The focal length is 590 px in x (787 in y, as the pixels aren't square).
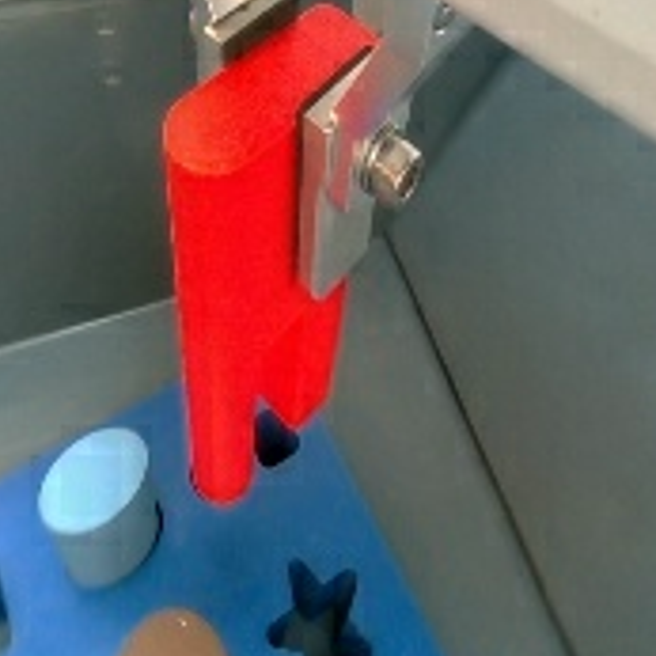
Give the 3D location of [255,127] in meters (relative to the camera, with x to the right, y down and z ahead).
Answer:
(-0.015, -0.031, 0.120)

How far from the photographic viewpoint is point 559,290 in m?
0.35

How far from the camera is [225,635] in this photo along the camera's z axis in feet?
0.82

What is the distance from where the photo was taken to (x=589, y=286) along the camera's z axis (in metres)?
0.34

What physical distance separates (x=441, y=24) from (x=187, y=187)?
5.2cm

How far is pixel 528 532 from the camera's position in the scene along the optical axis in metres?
0.34

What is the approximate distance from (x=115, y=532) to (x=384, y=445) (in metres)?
0.18

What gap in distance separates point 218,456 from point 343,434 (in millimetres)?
193

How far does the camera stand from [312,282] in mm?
144

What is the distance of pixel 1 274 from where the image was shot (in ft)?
1.06

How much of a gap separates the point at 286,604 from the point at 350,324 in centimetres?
16.8

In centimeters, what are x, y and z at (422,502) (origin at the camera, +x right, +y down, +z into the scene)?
(5.4, 7.6, 34.9)

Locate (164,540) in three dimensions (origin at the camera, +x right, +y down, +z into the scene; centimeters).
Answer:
(-7.4, 7.3, 26.3)

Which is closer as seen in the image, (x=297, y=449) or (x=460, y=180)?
(x=297, y=449)

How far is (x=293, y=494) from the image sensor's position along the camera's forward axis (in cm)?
28.4

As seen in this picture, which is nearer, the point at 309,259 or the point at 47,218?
the point at 309,259

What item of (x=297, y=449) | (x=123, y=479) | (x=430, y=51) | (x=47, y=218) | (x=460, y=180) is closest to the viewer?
(x=430, y=51)

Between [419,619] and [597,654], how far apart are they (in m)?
0.11

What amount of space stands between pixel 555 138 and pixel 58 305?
0.31 metres

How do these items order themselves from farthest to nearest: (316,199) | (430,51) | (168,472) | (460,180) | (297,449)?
1. (460,180)
2. (297,449)
3. (168,472)
4. (316,199)
5. (430,51)

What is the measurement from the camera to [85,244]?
1.113 feet

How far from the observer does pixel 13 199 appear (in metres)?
0.31

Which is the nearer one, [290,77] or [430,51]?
[430,51]
